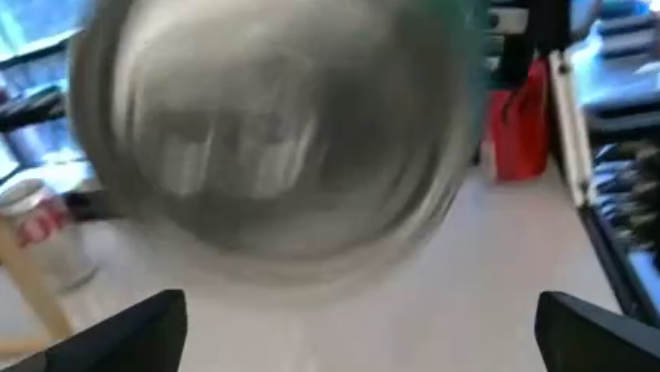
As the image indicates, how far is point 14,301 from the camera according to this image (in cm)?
56.9

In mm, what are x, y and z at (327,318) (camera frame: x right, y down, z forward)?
(-2, 112, 418)

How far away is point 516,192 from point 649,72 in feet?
9.810

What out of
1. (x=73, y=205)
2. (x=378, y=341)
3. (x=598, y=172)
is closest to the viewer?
(x=378, y=341)

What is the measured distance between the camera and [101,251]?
629mm

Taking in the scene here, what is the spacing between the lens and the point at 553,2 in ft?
1.589

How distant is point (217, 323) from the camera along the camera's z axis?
446 millimetres

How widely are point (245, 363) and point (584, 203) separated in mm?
335

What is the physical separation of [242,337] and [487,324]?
0.655ft

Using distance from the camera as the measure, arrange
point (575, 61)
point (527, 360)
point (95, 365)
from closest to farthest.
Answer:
point (95, 365) < point (527, 360) < point (575, 61)

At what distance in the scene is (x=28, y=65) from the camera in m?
3.632

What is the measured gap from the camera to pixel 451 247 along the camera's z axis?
1.521 ft

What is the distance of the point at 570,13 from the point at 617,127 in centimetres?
15.8

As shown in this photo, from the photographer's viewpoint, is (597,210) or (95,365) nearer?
(95,365)

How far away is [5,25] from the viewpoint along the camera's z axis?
3531 mm

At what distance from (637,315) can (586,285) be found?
0.041 m

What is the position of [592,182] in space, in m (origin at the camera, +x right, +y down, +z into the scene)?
(0.238, -0.002, 0.472)

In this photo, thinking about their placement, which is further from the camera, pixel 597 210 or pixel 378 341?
pixel 597 210

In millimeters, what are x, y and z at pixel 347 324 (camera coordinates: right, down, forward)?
(14, 113, 404)

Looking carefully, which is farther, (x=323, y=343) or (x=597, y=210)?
(x=597, y=210)

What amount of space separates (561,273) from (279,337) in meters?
0.230

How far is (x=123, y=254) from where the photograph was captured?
606 mm

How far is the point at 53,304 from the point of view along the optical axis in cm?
43.7
